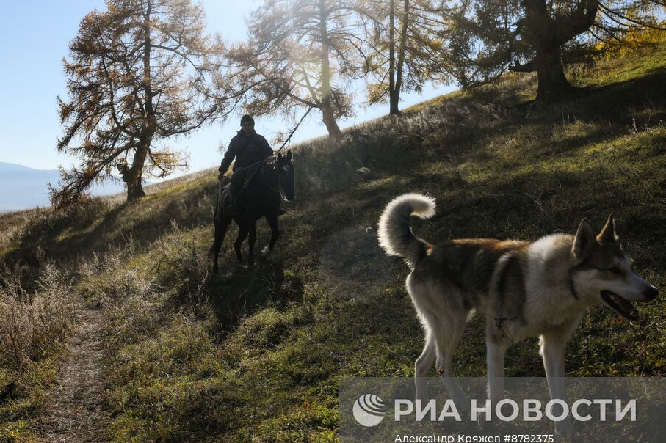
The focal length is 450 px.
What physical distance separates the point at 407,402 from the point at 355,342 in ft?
5.02

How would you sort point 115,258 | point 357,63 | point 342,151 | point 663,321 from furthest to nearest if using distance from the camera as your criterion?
point 357,63, point 342,151, point 115,258, point 663,321

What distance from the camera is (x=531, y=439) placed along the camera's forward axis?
383 cm

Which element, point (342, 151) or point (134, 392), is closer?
point (134, 392)

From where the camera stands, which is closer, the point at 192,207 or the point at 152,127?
the point at 192,207

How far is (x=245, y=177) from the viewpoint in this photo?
1072cm

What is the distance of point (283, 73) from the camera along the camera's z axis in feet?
73.1

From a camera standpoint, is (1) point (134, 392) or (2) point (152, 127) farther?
(2) point (152, 127)

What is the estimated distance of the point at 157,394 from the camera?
5809 millimetres

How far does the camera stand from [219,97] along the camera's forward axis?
65.6ft

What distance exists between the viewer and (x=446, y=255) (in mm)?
4216

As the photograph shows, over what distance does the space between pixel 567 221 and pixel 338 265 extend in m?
4.31

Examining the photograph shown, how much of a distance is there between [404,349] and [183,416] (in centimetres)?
271

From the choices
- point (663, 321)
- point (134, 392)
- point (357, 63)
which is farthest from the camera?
point (357, 63)

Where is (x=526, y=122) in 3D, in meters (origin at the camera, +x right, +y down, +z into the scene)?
(6.41, -3.31, 14.54)

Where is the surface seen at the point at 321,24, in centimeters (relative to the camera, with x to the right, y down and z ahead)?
(-56, -1022, 2262)

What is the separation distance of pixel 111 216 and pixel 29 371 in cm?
1842

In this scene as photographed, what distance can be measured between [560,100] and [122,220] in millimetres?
19686

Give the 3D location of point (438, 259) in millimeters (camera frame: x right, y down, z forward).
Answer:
(988, 347, 4215)

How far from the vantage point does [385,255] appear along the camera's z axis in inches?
359

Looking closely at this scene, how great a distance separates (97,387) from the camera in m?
6.62

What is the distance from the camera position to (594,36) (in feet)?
47.9

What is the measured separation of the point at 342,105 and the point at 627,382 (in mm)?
18846
